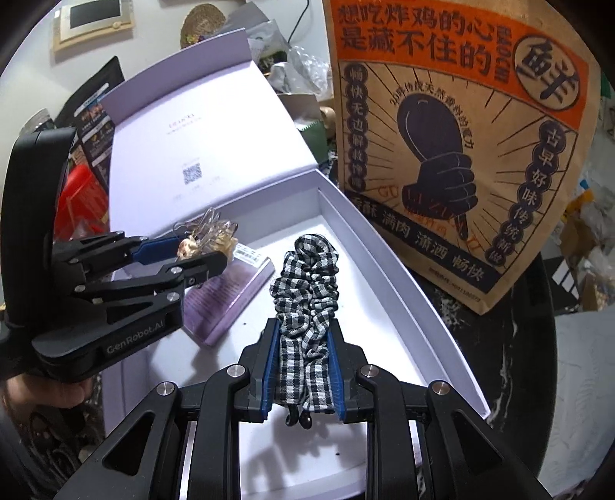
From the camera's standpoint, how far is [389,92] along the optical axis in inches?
4.00

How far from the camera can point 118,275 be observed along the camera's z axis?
0.182 metres

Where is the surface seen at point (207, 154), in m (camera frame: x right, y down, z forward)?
(-0.094, -0.106, 0.203)

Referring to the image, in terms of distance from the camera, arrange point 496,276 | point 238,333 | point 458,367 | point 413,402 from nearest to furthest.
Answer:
point 413,402, point 458,367, point 496,276, point 238,333

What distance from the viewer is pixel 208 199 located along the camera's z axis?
0.195 meters

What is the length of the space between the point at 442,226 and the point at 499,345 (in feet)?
0.356

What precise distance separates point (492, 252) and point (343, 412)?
12.6 centimetres

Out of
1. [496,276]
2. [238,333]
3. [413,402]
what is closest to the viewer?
[413,402]

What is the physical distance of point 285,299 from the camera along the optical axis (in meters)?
0.115

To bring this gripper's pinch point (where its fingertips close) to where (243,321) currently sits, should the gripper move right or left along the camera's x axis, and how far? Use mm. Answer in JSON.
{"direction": "left", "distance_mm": 49}

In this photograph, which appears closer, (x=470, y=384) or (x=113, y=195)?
(x=470, y=384)

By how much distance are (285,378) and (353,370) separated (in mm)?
32

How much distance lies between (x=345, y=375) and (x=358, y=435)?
0.285 feet

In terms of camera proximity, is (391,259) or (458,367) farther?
(391,259)

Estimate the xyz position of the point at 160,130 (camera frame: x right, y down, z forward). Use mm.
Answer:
(-170, -157, 212)

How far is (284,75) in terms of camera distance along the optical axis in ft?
0.877

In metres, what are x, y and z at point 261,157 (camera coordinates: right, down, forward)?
(-0.038, -0.097, 0.202)

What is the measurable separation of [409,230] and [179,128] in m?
0.258

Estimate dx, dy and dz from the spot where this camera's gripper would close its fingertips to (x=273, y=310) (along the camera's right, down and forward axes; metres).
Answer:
(-0.025, 0.002, 0.057)

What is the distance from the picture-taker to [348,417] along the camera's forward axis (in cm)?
6.2

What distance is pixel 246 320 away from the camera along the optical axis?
0.605 ft

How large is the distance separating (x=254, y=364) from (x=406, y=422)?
0.056 m

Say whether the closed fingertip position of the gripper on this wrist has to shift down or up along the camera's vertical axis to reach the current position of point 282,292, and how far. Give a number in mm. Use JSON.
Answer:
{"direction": "up", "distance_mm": 22}

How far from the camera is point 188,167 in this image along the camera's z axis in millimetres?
201

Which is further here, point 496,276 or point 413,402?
point 496,276

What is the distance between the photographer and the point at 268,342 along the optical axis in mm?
92

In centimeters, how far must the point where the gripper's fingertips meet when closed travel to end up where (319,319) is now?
2.3
